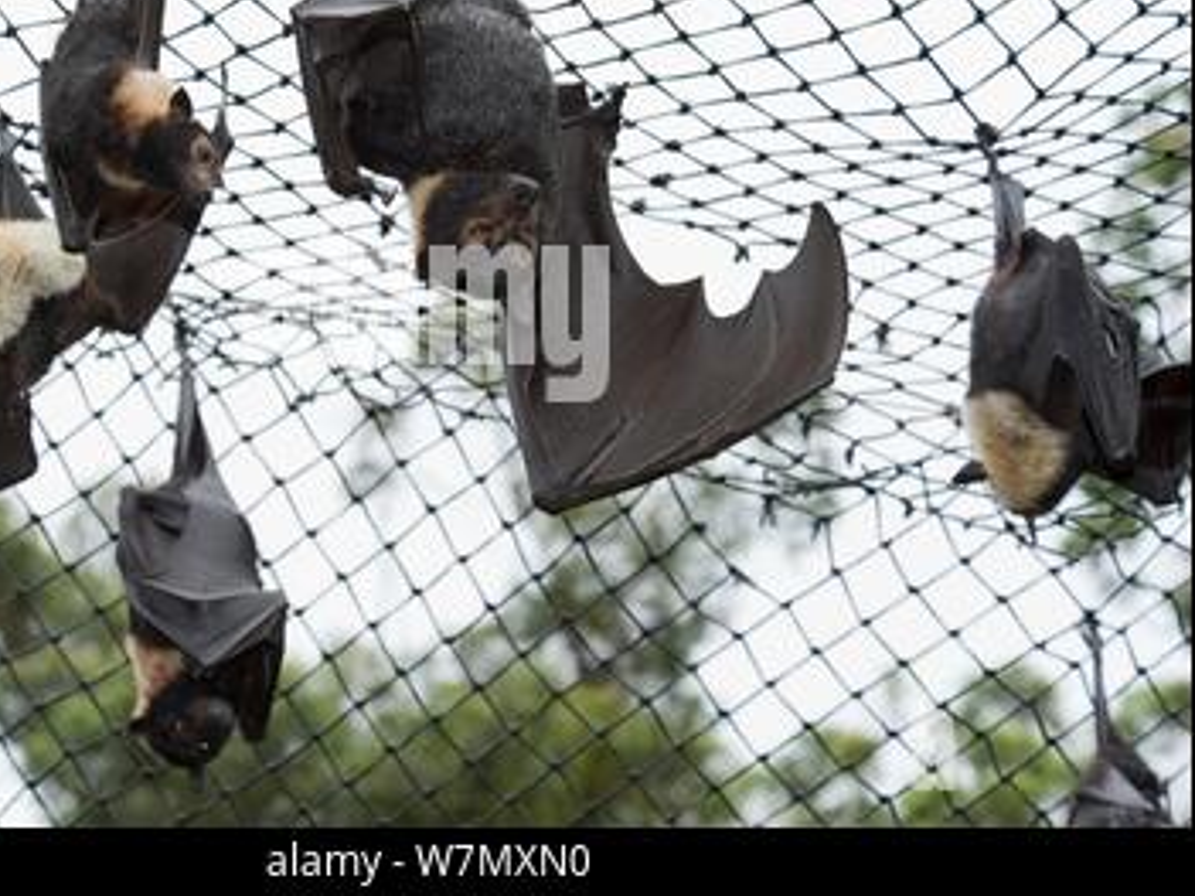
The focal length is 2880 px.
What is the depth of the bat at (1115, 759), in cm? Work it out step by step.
Edges: (1091, 613), (1090, 827)
Real size ≈ 32.1 cm
Size in pixels = √((1091 − 1090)² + (827 − 613)²) = 214 px
Depth = focal length × real size / size in pixels = 2880 × 32.1 / 214 = 432.0 cm
